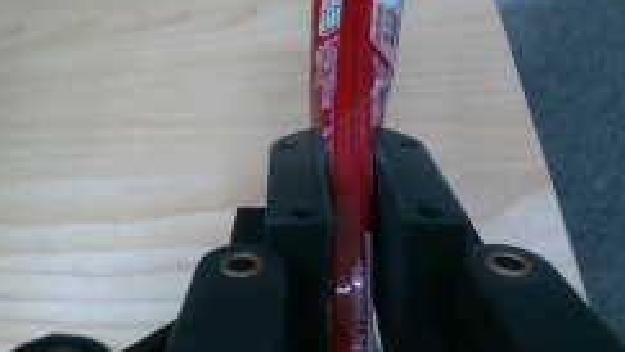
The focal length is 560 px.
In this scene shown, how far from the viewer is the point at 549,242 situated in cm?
17.8

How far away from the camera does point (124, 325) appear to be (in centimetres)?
17.3

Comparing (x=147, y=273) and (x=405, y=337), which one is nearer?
(x=405, y=337)

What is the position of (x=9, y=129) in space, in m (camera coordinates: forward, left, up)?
(0.227, 0.127, 0.019)

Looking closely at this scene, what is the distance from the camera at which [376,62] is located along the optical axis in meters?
0.11

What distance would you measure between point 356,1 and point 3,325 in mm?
150

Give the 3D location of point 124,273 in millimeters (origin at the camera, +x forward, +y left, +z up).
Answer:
(184, 62, -32)

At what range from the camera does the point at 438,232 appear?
76mm

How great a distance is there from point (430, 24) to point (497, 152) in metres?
0.07

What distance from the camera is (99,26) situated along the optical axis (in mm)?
261

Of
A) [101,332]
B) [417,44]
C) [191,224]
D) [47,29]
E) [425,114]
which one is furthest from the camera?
[47,29]

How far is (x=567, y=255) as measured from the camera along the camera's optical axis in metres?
0.17

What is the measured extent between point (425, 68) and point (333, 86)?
132 mm

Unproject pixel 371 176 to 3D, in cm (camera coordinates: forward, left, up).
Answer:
(9.6, -1.0, 0.0)

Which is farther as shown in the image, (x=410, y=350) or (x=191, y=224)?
(x=191, y=224)

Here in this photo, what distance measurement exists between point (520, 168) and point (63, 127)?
0.582 feet

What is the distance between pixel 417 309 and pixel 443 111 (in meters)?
0.14

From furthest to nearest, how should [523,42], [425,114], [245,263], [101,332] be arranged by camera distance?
[523,42]
[425,114]
[101,332]
[245,263]

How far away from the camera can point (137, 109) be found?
227mm

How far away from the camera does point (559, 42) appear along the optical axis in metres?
1.10

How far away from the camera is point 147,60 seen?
0.24 meters

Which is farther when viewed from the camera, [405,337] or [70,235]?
[70,235]

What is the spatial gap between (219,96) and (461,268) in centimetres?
17.0
